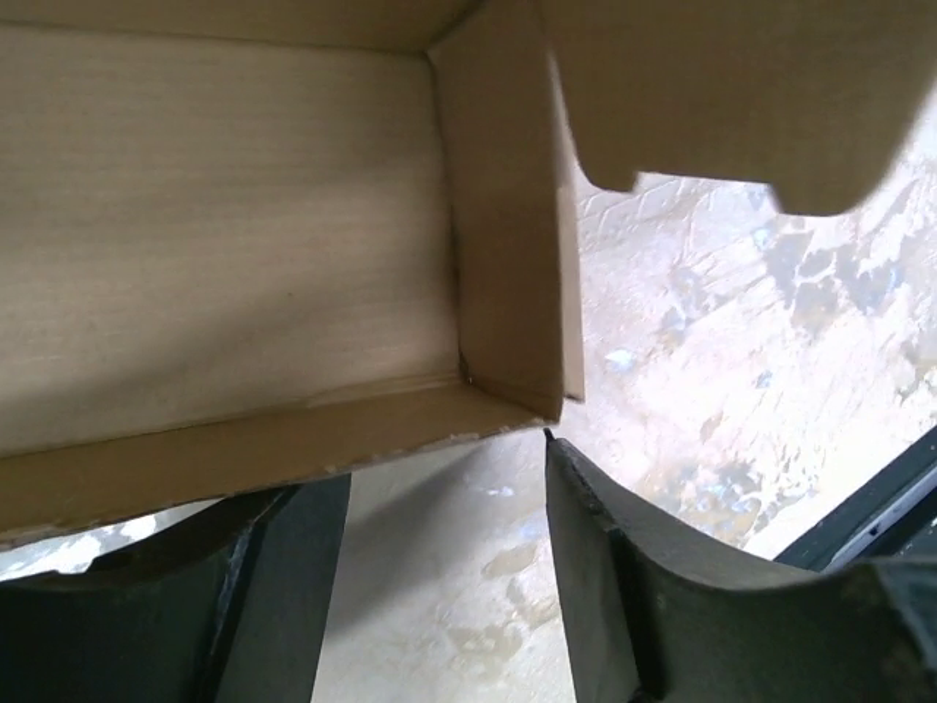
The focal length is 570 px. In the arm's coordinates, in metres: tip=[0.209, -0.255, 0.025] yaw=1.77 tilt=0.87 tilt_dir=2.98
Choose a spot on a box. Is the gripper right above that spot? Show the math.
Box: pixel (287, 220)
Spot straight below the gripper: (430, 441)
Offset right in the picture ≈ -0.039 m
Offset up in the picture ≈ 0.057 m
Picture right, in the arm's axes = (cos(yaw), sin(yaw)) = (cos(1.77), sin(1.77)) = (-0.198, 0.980)
Picture up, in the arm's axes = (-sin(yaw), cos(yaw)) = (-0.980, -0.198)
Move = offset right × picture right + offset up × picture up = -0.039 × (-0.198, 0.980) + 0.057 × (-0.980, -0.198) = (-0.048, -0.050) m
Goal = tip + move = (0.209, -0.255) + (-0.048, -0.050) = (0.161, -0.305) m
Length of the move = √((-0.048)² + (-0.050)²) = 0.069 m
Lined up (within 0.02 m)? 0.069 ≥ 0.02, so no
